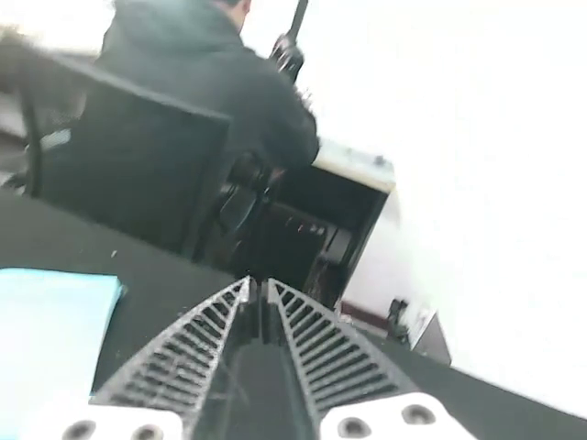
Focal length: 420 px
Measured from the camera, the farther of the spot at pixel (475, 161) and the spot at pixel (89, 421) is the spot at pixel (475, 161).
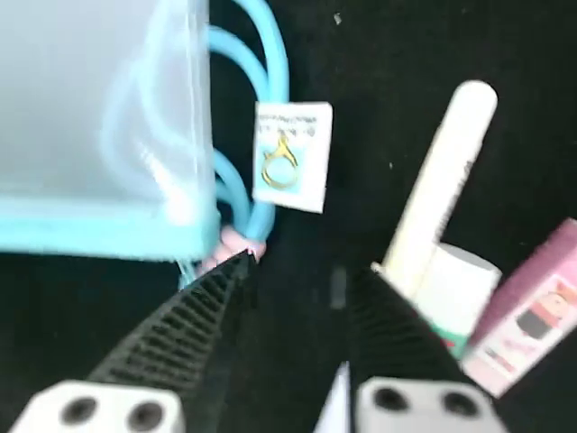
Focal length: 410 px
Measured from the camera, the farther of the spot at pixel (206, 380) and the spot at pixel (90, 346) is the spot at pixel (90, 346).
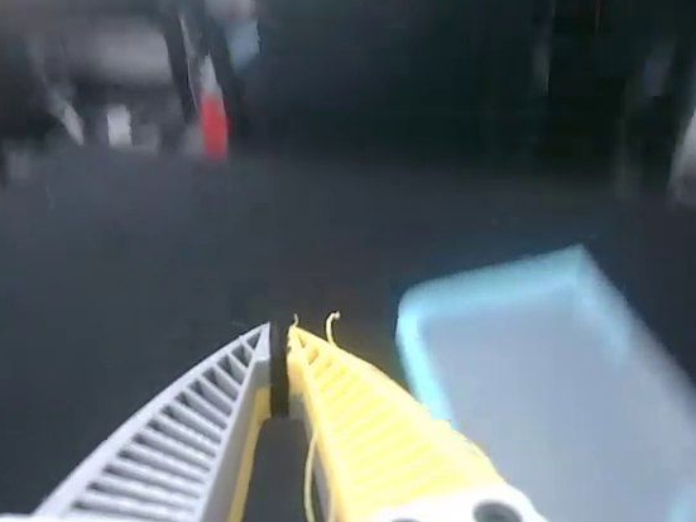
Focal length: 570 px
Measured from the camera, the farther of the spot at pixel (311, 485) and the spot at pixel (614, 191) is the spot at pixel (614, 191).
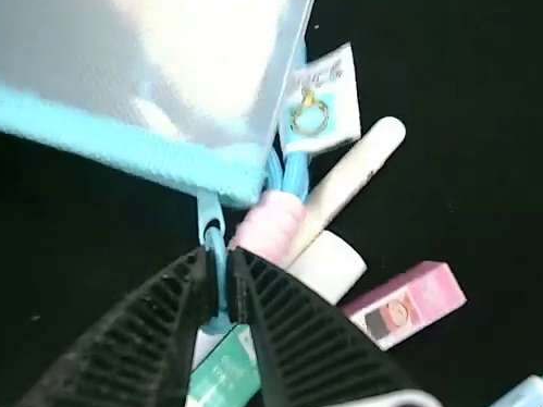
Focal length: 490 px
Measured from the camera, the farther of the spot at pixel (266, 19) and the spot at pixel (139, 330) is the spot at pixel (266, 19).
